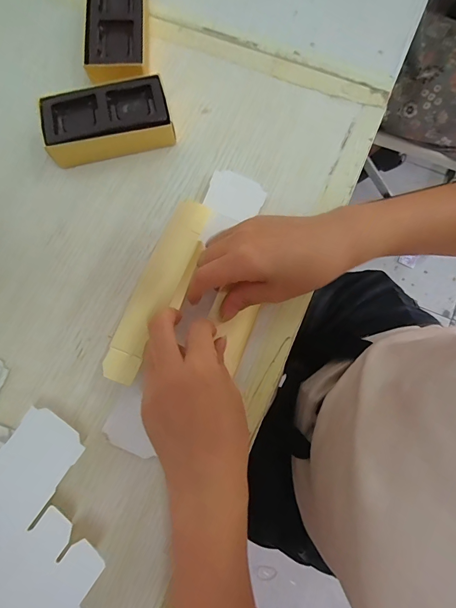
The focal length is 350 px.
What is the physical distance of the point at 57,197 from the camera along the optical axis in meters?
0.327

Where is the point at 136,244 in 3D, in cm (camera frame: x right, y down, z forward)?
(-8.5, -5.5, 31.9)

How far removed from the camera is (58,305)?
30.6 cm

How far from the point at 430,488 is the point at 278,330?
0.485 ft

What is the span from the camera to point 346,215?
0.253 meters

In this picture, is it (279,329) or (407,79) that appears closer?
(279,329)

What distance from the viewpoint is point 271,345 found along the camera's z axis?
295 mm

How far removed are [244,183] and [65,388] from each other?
9.27 inches

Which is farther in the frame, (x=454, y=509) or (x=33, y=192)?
(x=33, y=192)

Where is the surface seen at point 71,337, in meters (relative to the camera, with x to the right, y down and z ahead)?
(-0.135, 0.029, 0.299)

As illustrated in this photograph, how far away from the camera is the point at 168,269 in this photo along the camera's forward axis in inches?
11.02

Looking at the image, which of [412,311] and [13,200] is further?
[412,311]

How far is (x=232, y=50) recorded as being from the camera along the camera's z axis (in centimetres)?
36.0

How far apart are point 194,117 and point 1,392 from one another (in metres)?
0.306

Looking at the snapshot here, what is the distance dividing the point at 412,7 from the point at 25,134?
1.394 ft

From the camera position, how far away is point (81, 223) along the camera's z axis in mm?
323

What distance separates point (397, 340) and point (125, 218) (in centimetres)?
30.3

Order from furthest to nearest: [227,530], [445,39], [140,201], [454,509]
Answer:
[445,39] → [140,201] → [227,530] → [454,509]

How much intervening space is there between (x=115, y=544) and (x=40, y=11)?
1.739 feet

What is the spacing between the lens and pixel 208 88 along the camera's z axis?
346 millimetres

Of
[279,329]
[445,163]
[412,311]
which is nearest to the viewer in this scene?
[279,329]

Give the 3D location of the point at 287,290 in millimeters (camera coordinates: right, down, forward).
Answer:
(43, -9, 251)

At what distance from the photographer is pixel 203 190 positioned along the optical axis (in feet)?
1.064
